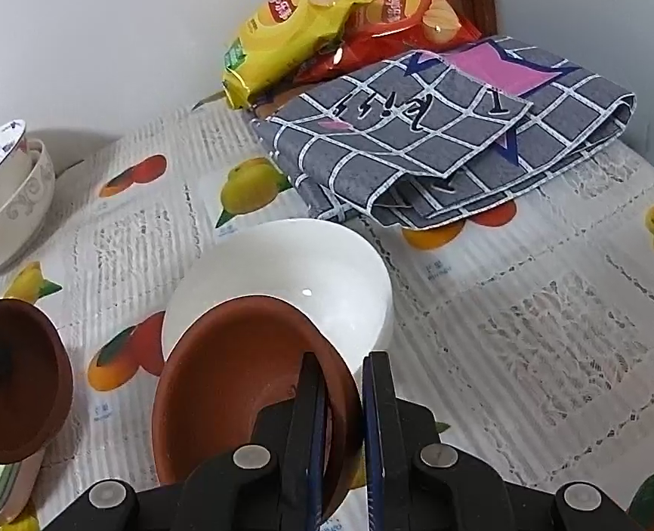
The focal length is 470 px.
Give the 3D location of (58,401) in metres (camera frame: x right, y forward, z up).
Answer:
(-0.111, 0.163, -0.057)

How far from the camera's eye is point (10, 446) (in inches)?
5.96

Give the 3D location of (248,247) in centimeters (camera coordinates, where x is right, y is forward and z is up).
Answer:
(-4.6, 27.0, 1.0)

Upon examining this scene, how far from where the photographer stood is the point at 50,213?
476 mm

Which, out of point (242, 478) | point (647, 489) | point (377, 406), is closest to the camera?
point (242, 478)

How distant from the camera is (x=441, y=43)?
40.7cm

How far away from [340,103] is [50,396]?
0.310 metres

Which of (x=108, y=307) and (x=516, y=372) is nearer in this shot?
(x=516, y=372)

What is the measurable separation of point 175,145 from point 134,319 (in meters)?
0.237

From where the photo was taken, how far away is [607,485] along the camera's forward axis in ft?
0.577

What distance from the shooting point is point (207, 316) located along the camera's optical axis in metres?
0.126

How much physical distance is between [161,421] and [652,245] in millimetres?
290

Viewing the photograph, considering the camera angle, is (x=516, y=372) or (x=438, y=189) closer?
(x=516, y=372)

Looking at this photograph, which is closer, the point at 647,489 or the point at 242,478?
the point at 242,478

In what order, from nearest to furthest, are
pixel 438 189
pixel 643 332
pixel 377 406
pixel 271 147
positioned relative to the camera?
pixel 377 406 → pixel 643 332 → pixel 438 189 → pixel 271 147

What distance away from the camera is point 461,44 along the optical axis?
40.2 cm

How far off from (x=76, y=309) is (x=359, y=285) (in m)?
0.253

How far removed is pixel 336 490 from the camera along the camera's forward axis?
95mm

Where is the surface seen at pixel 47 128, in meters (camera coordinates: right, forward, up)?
(-0.368, 0.514, 0.175)

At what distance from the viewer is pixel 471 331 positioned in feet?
0.843

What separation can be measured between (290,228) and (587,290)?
0.595ft

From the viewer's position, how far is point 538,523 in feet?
0.205

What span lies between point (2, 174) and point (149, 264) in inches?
7.99
